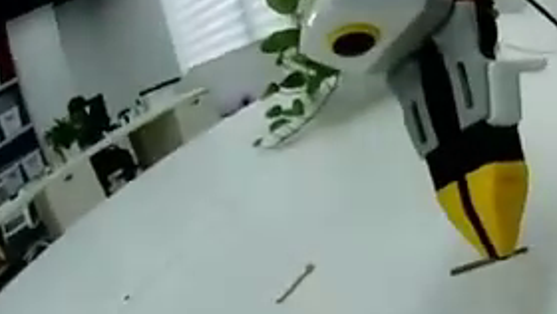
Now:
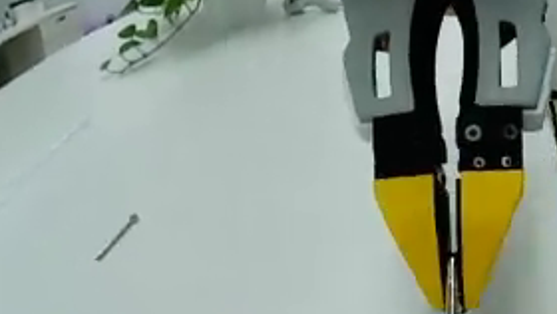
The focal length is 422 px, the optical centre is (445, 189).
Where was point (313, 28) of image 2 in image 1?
hidden
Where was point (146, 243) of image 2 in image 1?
[323, 286]
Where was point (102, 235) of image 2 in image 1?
[280, 283]
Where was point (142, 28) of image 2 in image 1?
[288, 108]
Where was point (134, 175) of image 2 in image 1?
[304, 234]
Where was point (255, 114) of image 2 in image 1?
[408, 174]
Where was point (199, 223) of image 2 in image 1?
[370, 268]
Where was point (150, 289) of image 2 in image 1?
out of view
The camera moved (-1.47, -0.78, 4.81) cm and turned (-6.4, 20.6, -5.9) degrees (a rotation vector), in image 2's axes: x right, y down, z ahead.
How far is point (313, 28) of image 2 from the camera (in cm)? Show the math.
In image 1: hidden, so can't triangulate
Depth ~ 70.3 cm
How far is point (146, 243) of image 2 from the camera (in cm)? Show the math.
In image 1: (323, 286)
Lens distortion: too large to triangulate
Depth ~ 24.7 cm
